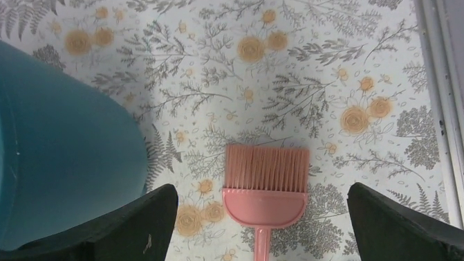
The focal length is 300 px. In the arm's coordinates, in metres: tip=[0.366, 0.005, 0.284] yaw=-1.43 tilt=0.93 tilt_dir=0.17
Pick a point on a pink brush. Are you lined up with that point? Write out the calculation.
Pink brush: at (267, 171)
Spot straight below the gripper: (272, 176)
Offset right in the image ~ -0.006 m
Offset up in the image ~ 0.008 m
Image right, in the arm's axes = (cos(yaw), sin(yaw)) = (cos(-1.43), sin(-1.43)) = (0.140, -0.990)
Image up, in the arm's axes = (-sin(yaw), cos(yaw)) = (0.990, 0.140)
Move = offset right * image right + offset up * image up = -0.006 * (0.140, -0.990) + 0.008 * (0.990, 0.140) = (0.007, 0.007) m
Target = tip + move = (0.366, 0.005) + (0.007, 0.007) = (0.373, 0.012) m
Length of the move = sqrt(0.007**2 + 0.007**2) = 0.010 m
Lined up (within 0.02 m)? 0.010 < 0.02, so yes
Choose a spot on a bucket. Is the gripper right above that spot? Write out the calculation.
Bucket: at (58, 151)
Spot straight below the gripper: (272, 176)
Offset right in the image ~ -0.148 m
Offset up in the image ~ 0.023 m
Image right, in the arm's axes = (cos(yaw), sin(yaw)) = (cos(-1.43), sin(-1.43)) = (0.140, -0.990)
Image up, in the arm's axes = (-sin(yaw), cos(yaw)) = (0.990, 0.140)
Move = offset right * image right + offset up * image up = -0.148 * (0.140, -0.990) + 0.023 * (0.990, 0.140) = (0.002, 0.150) m
Target = tip + move = (0.366, 0.005) + (0.002, 0.150) = (0.368, 0.155) m
Length of the move = sqrt(0.002**2 + 0.150**2) = 0.150 m
Lined up (within 0.02 m)? 0.150 >= 0.02, so no
